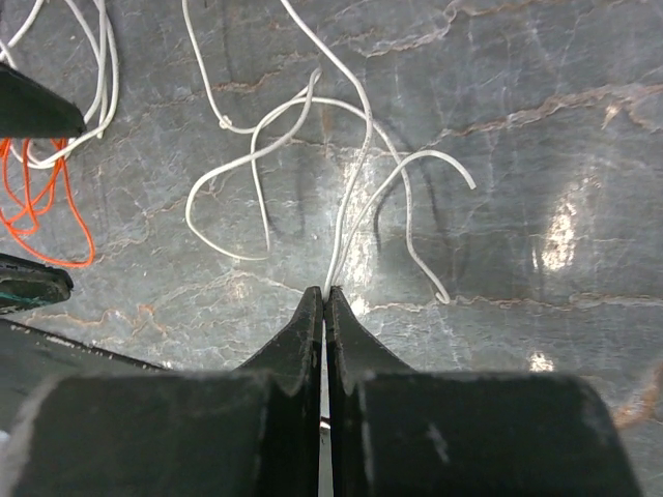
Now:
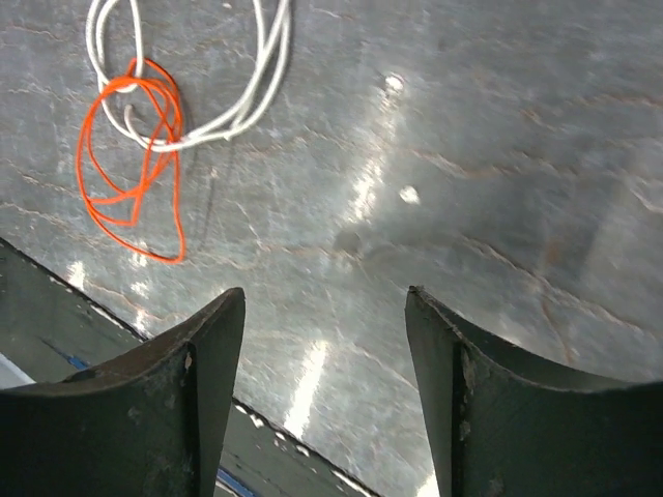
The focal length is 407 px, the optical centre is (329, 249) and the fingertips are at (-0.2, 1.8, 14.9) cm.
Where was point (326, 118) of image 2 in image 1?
[156, 90]
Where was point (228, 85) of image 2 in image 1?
[90, 96]
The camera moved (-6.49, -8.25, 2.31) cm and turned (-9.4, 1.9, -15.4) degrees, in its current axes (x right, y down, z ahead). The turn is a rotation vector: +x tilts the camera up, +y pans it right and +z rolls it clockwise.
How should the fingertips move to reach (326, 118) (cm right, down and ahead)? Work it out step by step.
Same point in image 1: (156, 90)
Lens distortion: small
With the camera's turn undone = (156, 90) rotated by (9.4, -1.9, 15.4) degrees = (186, -44)
Parallax in y = -44 − 118 = -162 px
Pixels from centre = -44 − 249 = -293 px
Depth = (focal length × move down − pixels from centre × move ahead) ÷ parallax = (407 × (-8.25) − (-293) × 2.31) ÷ (-162) = (-3357.75 − (-676.83)) ÷ (-162) = -2680.92 ÷ (-162) = 16.5 cm
Right of the camera = (x − centre x) × depth ÷ focal length = (326 − 329) × 16.5 ÷ 407 = -0.1 cm
Down from the camera = (y − centre y) × depth ÷ focal length = (118 − 249) × 16.5 ÷ 407 = -5.3 cm
From the fingertips = (right, down, depth) − fingertips = (-0.1, -5.3, 16.5) − (-0.2, 1.8, 14.9) = (0.1, -7.1, 1.6) cm
Between the fingers? no
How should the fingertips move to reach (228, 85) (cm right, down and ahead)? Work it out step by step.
Same point in image 1: (90, 96)
Lens distortion: small
With the camera's turn undone = (90, 96) rotated by (9.4, -1.9, 15.4) degrees = (112, -59)
Parallax in y = -59 − 85 = -144 px
Pixels from centre = -59 − 249 = -308 px
Depth = (focal length × move down − pixels from centre × move ahead) ÷ parallax = (407 × (-8.25) − (-308) × 2.31) ÷ (-144) = (-3357.75 − (-711.48)) ÷ (-144) = -2646.27 ÷ (-144) = 18.4 cm
Right of the camera = (x − centre x) × depth ÷ focal length = (228 − 329) × 18.4 ÷ 407 = -4.6 cm
Down from the camera = (y − centre y) × depth ÷ focal length = (85 − 249) × 18.4 ÷ 407 = -7.4 cm
From the fingertips = (right, down, depth) − fingertips = (-4.6, -7.4, 18.4) − (-0.2, 1.8, 14.9) = (-4.4, -9.2, 3.5) cm
Between the fingers? no
